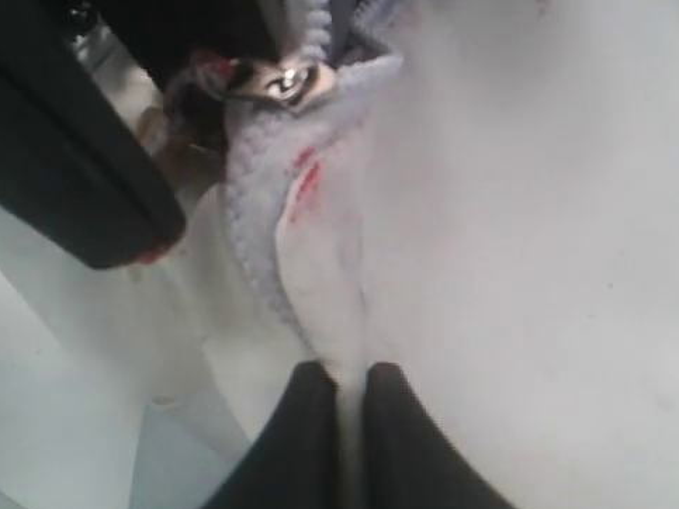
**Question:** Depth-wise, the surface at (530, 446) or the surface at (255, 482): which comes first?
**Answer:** Looking at the surface at (530, 446) and the surface at (255, 482), the camera sits closer to the surface at (255, 482).

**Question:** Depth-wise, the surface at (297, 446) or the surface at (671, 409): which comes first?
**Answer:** Looking at the surface at (297, 446) and the surface at (671, 409), the camera sits closer to the surface at (297, 446).

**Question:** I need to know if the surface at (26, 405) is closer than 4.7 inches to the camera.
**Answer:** no

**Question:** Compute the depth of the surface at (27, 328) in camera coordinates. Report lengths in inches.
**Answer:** The surface at (27, 328) is at a depth of 9.8 inches.

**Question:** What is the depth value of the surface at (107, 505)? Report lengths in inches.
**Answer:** The z-distance from the camera to the surface at (107, 505) is 9.5 inches.

